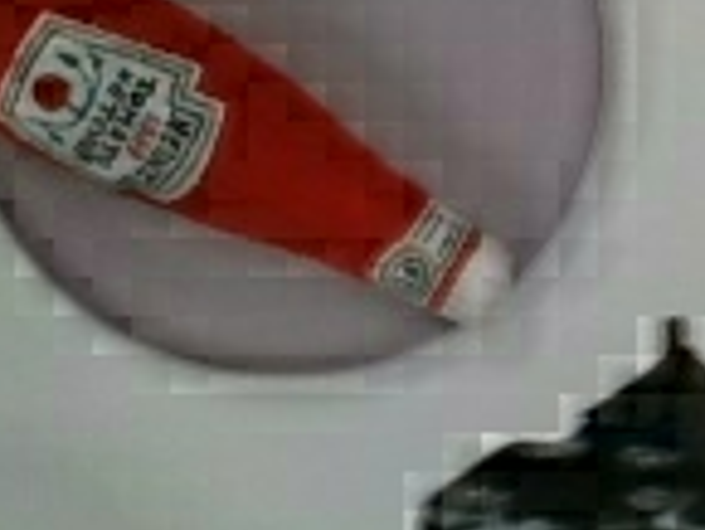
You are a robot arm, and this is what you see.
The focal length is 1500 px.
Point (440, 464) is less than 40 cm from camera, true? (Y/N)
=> N
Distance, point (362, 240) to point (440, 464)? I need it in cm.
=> about 9.9 cm
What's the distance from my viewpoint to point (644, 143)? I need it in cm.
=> about 58.2 cm
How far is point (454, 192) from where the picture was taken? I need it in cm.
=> about 58.4 cm
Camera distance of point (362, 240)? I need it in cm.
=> about 56.9 cm
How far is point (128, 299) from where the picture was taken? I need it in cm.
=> about 60.0 cm
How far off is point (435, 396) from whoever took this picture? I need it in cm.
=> about 60.2 cm
